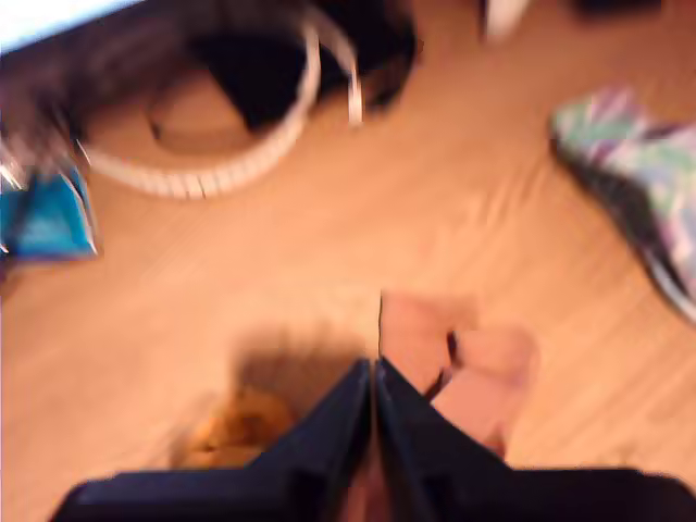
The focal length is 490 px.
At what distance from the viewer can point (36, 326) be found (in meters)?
0.342

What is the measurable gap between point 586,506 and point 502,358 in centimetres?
25.5

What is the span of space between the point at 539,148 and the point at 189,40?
12.99 inches

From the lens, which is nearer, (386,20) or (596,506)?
(596,506)

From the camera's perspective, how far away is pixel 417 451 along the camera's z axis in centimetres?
8.4

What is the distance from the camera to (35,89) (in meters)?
0.421

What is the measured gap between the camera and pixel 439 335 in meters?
0.335

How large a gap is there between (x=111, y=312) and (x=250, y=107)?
0.202 meters

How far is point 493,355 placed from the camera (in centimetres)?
29.6

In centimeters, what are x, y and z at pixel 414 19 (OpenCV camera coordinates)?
(5.8, -24.2, 48.3)

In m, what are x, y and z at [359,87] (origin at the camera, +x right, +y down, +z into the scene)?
(0.003, -0.157, 0.432)

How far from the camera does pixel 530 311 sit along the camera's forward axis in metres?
0.342

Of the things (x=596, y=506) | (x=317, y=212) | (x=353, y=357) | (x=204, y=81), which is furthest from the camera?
(x=204, y=81)

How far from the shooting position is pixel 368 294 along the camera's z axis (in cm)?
35.0

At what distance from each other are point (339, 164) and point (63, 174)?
8.33 inches

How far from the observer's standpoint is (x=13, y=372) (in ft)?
1.072

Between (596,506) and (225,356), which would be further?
(225,356)

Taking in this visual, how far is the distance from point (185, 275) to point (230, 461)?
14.5 cm

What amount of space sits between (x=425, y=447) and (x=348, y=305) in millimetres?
262

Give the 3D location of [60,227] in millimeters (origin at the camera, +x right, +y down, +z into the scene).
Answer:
(-211, -28, 354)

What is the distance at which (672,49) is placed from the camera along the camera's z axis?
45.7cm

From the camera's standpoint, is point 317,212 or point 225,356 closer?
point 225,356

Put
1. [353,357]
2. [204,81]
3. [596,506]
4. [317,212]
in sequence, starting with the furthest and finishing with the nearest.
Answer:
[204,81]
[317,212]
[353,357]
[596,506]
